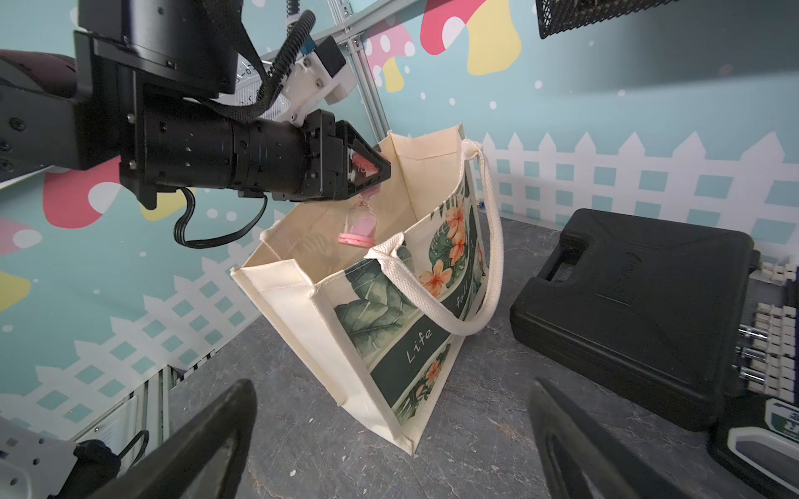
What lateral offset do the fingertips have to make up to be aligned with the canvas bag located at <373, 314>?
In the left-right direction, the canvas bag located at <373, 314> is displaced from the claw by 20 mm left.
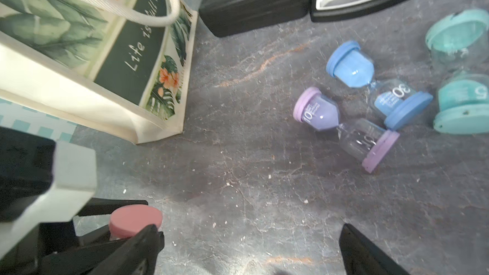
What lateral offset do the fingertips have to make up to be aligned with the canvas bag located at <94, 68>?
In the left-right direction, the canvas bag located at <94, 68> is displaced from the claw by 195 mm left.
